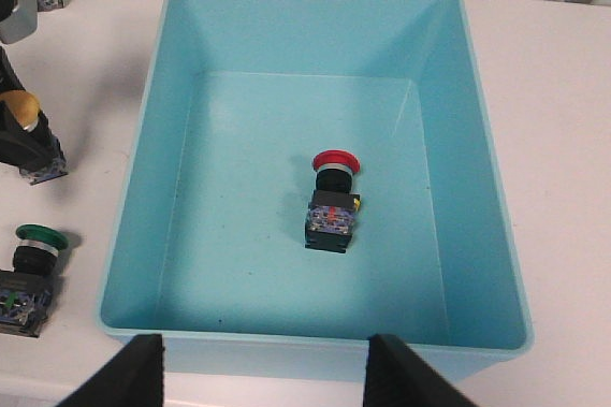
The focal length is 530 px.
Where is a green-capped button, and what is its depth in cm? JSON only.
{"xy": [26, 279], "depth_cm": 37.3}
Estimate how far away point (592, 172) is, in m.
0.464
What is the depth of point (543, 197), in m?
0.451
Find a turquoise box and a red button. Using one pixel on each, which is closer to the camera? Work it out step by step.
Turquoise box: pixel (129, 230), depth ≈ 33.1 cm
Red button: pixel (334, 198), depth ≈ 40.6 cm
Depths: 33.1 < 40.6
Answer: turquoise box
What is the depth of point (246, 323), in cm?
38.7
